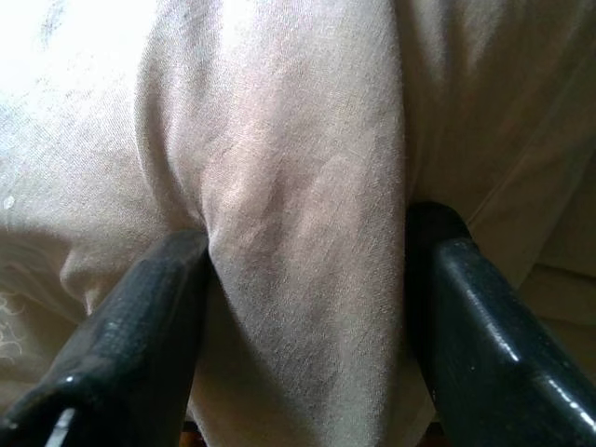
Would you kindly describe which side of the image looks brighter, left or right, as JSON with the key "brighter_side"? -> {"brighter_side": "left"}
Who's farther from the camera here, point column 102, row 103 or point column 361, row 239? -> That's point column 102, row 103.
Is point column 483, row 273 further away from the camera than point column 170, row 192? (Y/N) -> N
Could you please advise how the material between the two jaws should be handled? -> Pinch the fold gently; avoid snagging.
How far back from the lens is the point at column 298, row 187? Use cm. -> 7.8 centimeters or so.
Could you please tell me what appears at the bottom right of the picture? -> It is a shiny black gripper finger.
What is the depth value of point column 36, row 15? Use cm. -> Around 10.6 centimeters.
